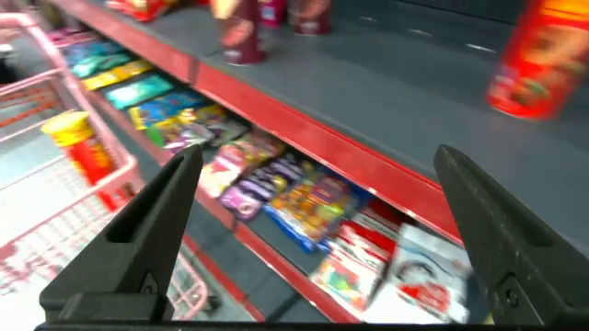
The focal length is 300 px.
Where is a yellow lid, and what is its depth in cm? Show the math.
Position in the image: (68, 129)
Edge pixels: (62, 114), (71, 144)
Apparent size = √((71 - 62)² + (144 - 114)²) = 31 px
Actual size ≈ 5.6 cm
Distance = focal length · actual size / apparent size = 300 · 5.6 / 31 = 54.2 cm
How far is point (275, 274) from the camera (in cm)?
106.3
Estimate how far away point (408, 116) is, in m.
0.329
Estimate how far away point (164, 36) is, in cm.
50.2
